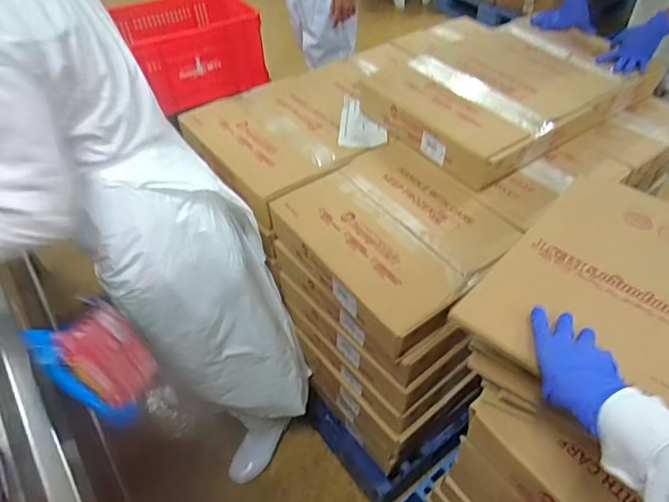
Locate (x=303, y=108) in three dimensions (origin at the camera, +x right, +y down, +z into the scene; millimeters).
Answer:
(-73, -344, 1201)

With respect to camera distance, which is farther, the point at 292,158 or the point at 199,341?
the point at 292,158

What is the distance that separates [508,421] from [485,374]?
0.228 ft

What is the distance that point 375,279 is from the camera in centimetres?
82.9

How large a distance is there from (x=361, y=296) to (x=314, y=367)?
19.25 inches

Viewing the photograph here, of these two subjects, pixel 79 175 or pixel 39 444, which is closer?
pixel 39 444

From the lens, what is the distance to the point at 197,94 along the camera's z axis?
1.760 metres

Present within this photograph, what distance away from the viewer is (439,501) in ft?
2.974

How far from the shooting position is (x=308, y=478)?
134.1 centimetres

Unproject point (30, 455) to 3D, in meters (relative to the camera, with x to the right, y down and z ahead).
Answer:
(-0.348, 0.236, 0.566)

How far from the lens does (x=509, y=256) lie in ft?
2.271

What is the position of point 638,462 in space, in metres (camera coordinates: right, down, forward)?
(0.249, 0.173, 0.370)

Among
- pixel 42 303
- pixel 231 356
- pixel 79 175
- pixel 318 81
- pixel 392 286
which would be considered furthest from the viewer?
pixel 42 303

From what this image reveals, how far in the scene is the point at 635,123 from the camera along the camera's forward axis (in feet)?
4.010

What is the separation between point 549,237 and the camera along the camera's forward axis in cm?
86.8

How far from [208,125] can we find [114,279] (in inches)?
19.19

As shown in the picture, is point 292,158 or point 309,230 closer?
point 309,230

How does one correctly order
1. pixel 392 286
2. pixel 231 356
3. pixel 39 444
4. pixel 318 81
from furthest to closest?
pixel 318 81, pixel 231 356, pixel 392 286, pixel 39 444

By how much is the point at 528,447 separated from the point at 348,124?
823 millimetres

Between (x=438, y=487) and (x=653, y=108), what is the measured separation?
105.9 cm

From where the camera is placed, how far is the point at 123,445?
1.217 meters

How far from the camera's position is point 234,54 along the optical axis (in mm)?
1760

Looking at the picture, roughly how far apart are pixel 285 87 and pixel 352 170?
0.382 metres
